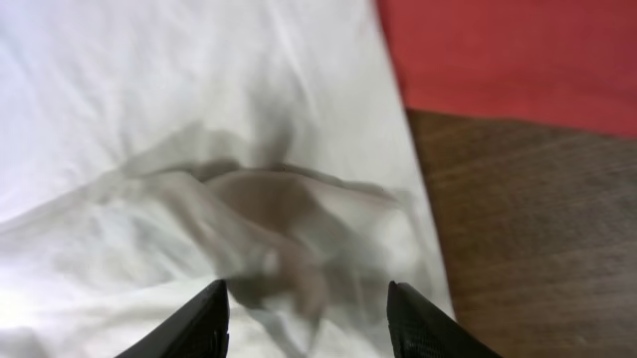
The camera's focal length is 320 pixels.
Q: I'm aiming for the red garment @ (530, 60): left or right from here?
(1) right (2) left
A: (1) right
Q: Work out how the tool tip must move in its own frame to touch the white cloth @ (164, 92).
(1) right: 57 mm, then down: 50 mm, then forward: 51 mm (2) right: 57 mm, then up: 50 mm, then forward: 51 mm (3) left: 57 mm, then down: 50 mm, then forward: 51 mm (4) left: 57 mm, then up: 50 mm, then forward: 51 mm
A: (4) left: 57 mm, then up: 50 mm, then forward: 51 mm
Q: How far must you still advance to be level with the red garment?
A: 20 mm.
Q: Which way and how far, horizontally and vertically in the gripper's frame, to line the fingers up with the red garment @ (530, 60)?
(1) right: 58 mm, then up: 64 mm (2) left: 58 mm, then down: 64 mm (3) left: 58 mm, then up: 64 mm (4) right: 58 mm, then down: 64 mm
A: (1) right: 58 mm, then up: 64 mm
